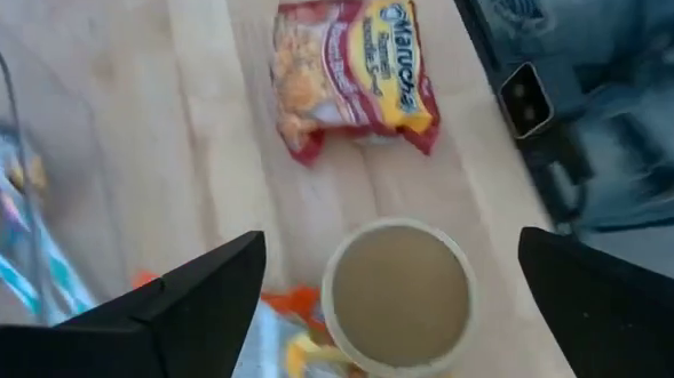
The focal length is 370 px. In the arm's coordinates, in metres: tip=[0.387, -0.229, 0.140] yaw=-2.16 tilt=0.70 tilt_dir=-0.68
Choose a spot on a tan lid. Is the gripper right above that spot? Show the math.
Tan lid: pixel (399, 292)
Going straight down, the gripper lands at: (378, 253)
Error right in the image ≈ 0.007 m
Error up in the image ≈ -0.014 m
Image right, in the arm's axes = (cos(yaw), sin(yaw)) = (cos(-2.16), sin(-2.16)) = (-0.556, -0.831)
Image up, in the arm's axes = (-sin(yaw), cos(yaw)) = (0.831, -0.556)
Move = error right × image right + error up × image up = 0.007 × (-0.556, -0.831) + (-0.014) × (0.831, -0.556) = (-0.016, 0.002) m
Target = tip + move = (0.387, -0.229) + (-0.016, 0.002) = (0.371, -0.227) m
Length of the move = √((-0.016)² + 0.002²) = 0.016 m
Lined up (within 0.02 m)? 0.016 < 0.02, so yes
